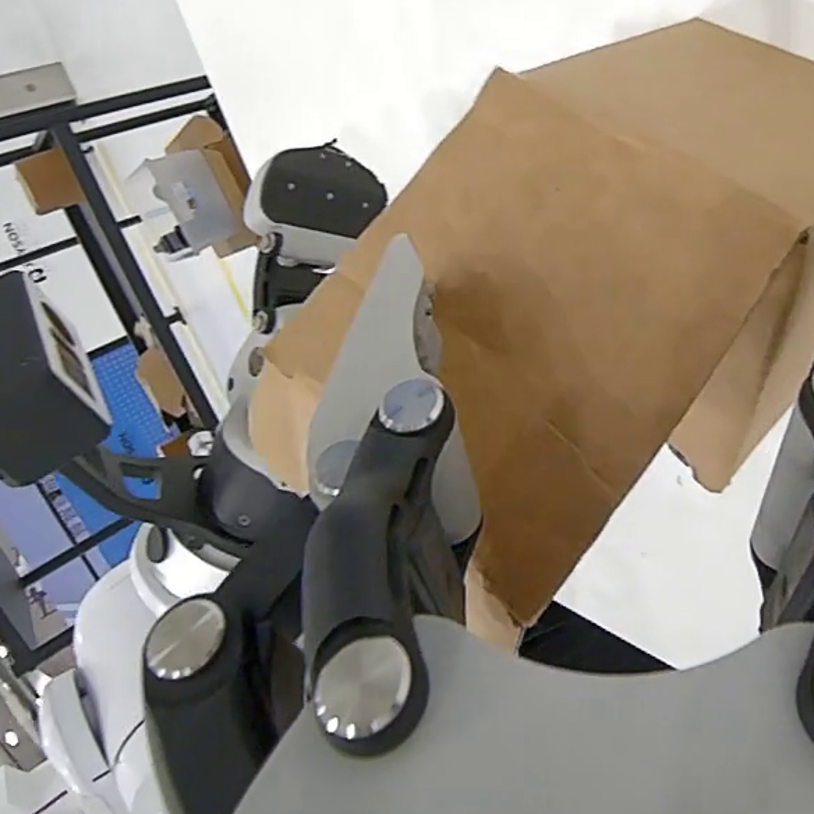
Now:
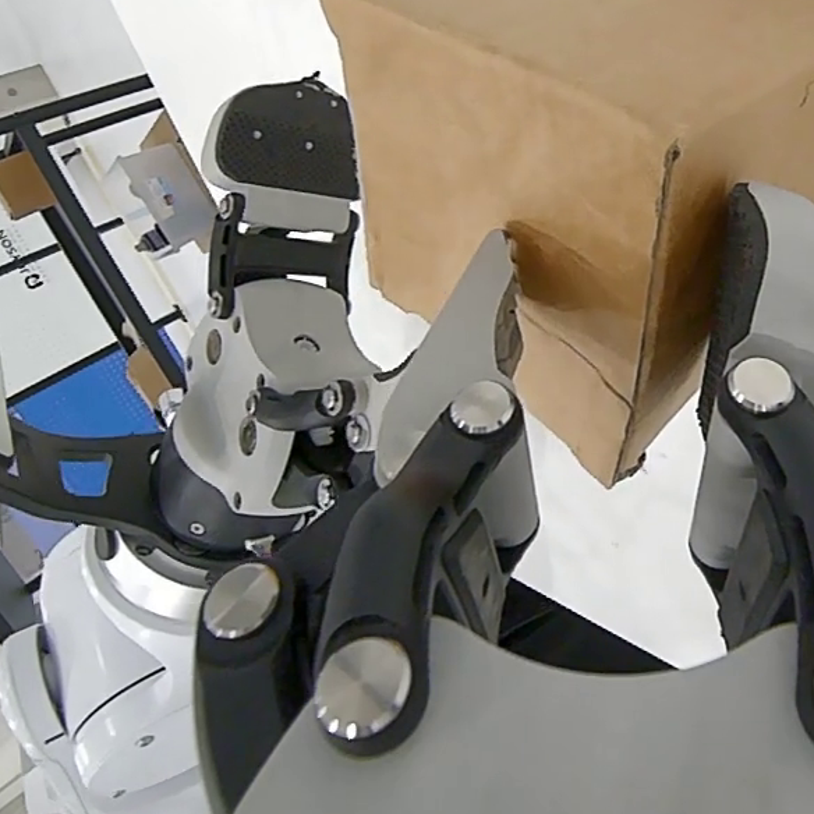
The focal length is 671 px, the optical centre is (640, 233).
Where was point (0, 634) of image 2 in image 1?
out of view
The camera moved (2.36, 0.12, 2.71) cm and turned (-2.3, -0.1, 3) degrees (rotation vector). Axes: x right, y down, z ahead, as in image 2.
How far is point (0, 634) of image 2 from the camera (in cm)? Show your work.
In image 1: out of view, so can't triangulate
Depth ≈ 93.3 cm
